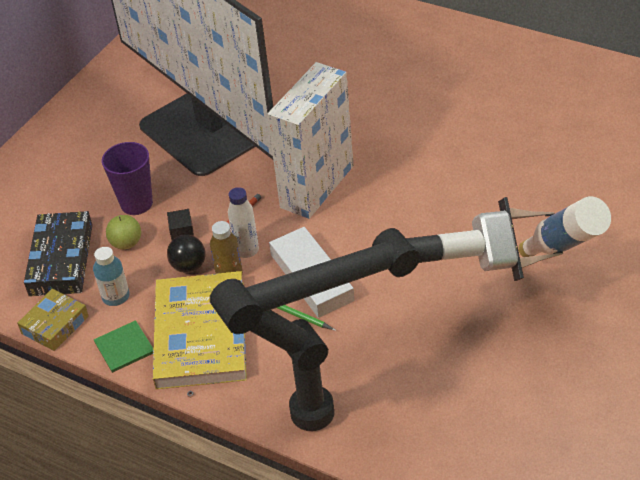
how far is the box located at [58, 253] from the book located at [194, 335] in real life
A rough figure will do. It's about 1 foot.
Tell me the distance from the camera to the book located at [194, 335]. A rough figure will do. 7 feet.
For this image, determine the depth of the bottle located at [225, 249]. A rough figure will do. I'd estimate 7 feet.
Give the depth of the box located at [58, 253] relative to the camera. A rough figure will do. Depth: 7 feet.
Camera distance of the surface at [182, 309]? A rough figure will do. Depth: 7 feet.
